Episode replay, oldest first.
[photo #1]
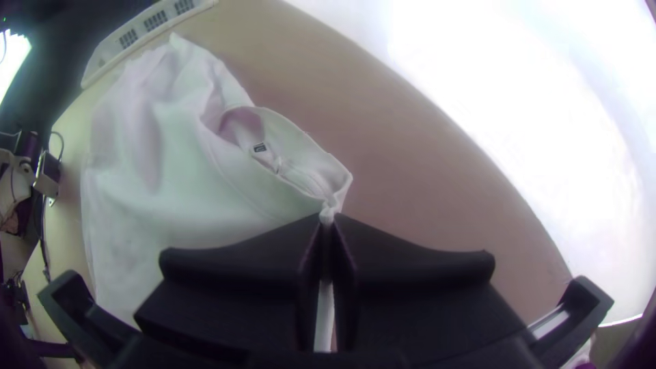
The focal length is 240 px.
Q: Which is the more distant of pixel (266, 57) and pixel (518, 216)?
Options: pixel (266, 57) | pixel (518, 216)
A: pixel (266, 57)
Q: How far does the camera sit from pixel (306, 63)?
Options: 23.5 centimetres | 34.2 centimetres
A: 34.2 centimetres
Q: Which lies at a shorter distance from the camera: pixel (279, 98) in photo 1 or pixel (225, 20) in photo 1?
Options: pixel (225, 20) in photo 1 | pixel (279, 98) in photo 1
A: pixel (279, 98) in photo 1
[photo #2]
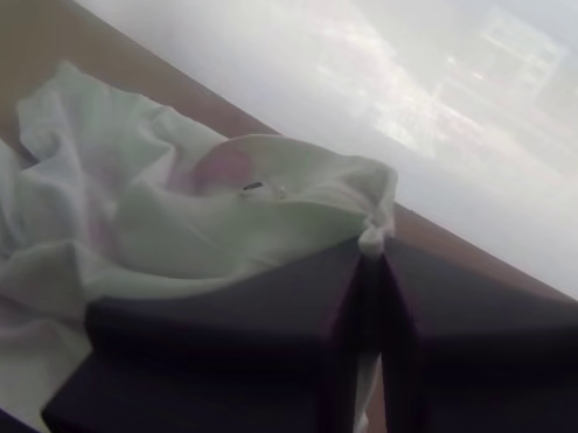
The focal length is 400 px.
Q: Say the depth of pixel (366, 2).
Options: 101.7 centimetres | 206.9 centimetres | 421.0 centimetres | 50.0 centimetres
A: 50.0 centimetres
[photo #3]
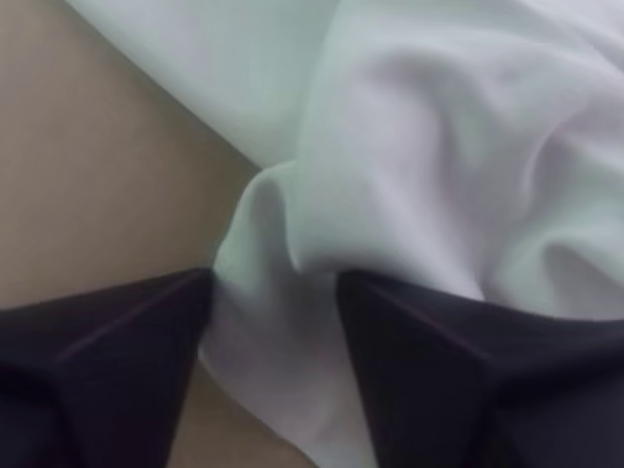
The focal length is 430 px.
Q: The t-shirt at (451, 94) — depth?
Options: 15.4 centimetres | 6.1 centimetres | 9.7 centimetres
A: 9.7 centimetres
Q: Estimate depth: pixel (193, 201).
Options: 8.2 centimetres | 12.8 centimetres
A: 12.8 centimetres
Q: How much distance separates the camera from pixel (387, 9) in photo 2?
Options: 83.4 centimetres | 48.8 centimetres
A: 48.8 centimetres
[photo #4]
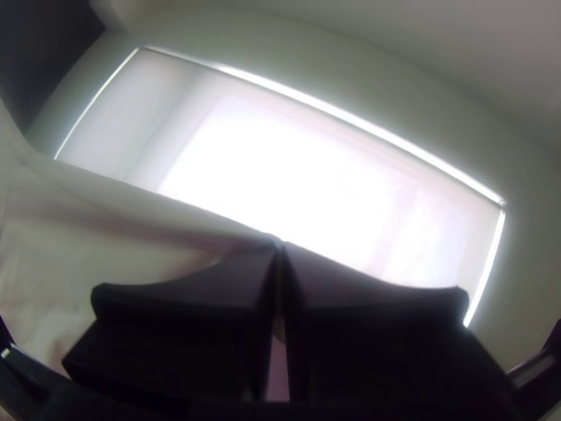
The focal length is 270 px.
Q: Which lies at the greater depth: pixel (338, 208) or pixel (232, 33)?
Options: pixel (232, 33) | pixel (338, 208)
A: pixel (232, 33)
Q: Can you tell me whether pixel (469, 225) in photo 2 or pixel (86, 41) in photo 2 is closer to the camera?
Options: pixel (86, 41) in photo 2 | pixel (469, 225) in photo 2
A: pixel (86, 41) in photo 2
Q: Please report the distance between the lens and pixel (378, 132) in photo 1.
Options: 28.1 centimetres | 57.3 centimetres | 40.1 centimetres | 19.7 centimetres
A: 28.1 centimetres
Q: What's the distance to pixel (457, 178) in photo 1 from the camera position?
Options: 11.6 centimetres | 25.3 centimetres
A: 25.3 centimetres
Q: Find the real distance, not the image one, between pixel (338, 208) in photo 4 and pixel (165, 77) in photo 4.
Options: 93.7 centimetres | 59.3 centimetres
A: 93.7 centimetres
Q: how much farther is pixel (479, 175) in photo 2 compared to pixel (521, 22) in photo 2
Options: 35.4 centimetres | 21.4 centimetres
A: 21.4 centimetres
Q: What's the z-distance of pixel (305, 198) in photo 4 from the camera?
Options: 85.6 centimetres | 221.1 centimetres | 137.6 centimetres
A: 85.6 centimetres
